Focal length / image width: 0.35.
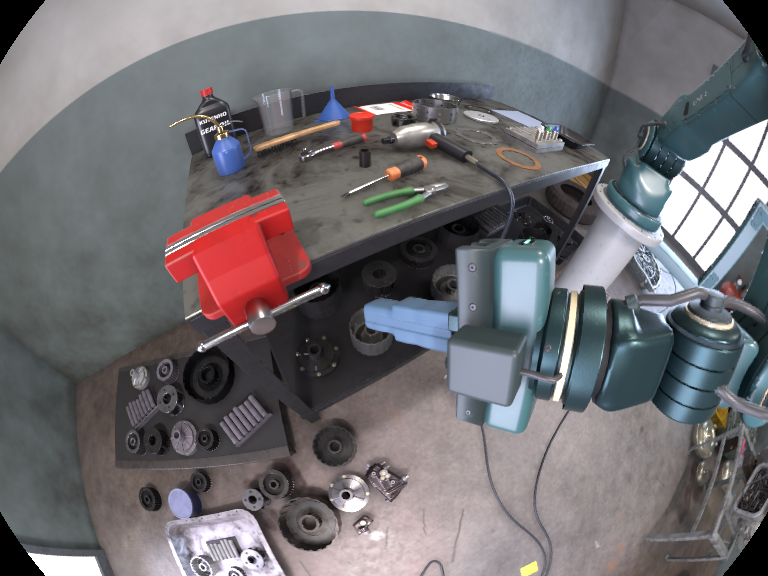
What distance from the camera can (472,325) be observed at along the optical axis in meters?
0.133

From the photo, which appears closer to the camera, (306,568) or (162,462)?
(306,568)

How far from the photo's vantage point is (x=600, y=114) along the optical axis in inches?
80.42

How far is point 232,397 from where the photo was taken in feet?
2.976

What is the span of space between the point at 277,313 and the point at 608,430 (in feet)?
4.951

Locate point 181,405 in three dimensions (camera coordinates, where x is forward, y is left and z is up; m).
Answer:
(0.836, 0.863, -0.501)

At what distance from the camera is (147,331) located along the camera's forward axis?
1081 millimetres

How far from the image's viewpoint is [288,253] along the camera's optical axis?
0.363 metres

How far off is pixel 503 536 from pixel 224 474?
1.143m

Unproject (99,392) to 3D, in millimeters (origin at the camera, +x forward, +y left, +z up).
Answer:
(866, 1727, -634)

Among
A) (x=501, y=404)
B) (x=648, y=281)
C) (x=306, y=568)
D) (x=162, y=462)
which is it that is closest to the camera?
(x=501, y=404)

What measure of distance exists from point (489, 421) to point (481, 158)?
0.660 metres

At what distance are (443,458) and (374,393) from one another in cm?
39.0

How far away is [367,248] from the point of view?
42.8cm

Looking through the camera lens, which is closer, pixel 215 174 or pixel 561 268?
pixel 215 174

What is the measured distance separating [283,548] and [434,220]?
120.7 centimetres

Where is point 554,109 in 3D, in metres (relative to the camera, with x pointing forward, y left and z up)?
(1.617, -1.470, 1.539)

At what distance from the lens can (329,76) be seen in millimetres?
814

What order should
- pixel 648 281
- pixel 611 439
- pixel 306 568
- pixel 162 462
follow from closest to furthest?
pixel 306 568, pixel 162 462, pixel 611 439, pixel 648 281

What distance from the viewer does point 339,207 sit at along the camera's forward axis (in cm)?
45.5

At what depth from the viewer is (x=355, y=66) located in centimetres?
82.8

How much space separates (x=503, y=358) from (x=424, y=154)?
621 mm

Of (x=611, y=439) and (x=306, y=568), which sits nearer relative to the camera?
(x=306, y=568)
